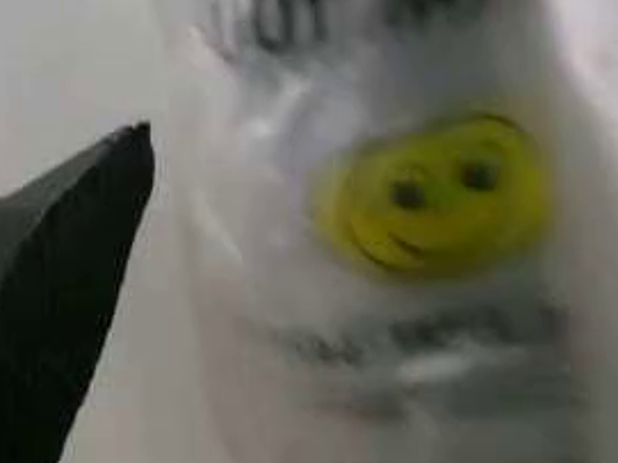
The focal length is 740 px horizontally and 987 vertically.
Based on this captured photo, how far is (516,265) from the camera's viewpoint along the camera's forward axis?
366 millimetres

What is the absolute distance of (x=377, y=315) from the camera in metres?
0.40

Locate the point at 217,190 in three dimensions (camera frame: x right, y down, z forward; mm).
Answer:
(-51, -18, 430)

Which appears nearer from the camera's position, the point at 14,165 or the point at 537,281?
the point at 537,281

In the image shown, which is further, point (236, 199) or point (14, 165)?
point (14, 165)

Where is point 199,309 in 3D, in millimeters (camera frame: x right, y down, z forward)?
(-65, 34, 461)

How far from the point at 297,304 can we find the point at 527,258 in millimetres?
129

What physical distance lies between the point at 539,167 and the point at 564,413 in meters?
0.10

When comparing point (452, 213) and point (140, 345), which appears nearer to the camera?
point (452, 213)

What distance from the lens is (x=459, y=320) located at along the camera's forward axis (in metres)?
0.39

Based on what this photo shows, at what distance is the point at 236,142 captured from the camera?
1.358 ft

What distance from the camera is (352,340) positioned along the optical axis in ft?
1.34

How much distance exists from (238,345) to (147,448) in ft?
0.62

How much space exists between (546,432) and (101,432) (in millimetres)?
374

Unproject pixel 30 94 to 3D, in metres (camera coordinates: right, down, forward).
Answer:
(-0.192, -0.073, 0.531)

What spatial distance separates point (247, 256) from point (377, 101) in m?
0.11

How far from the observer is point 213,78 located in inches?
16.26

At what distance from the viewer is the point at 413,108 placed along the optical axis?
14.31 inches

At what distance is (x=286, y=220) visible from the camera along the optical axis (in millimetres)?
409

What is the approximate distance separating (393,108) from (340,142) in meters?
0.03

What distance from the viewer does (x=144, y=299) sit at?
0.55 metres
